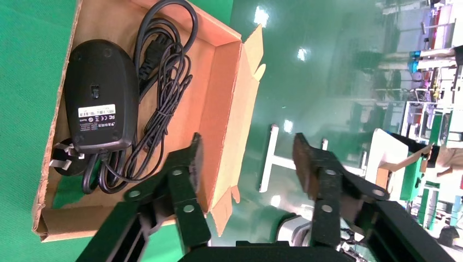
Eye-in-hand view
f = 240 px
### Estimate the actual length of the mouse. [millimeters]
97 millimetres.

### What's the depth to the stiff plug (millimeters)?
210 millimetres.

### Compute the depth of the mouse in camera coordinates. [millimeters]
199 millimetres.

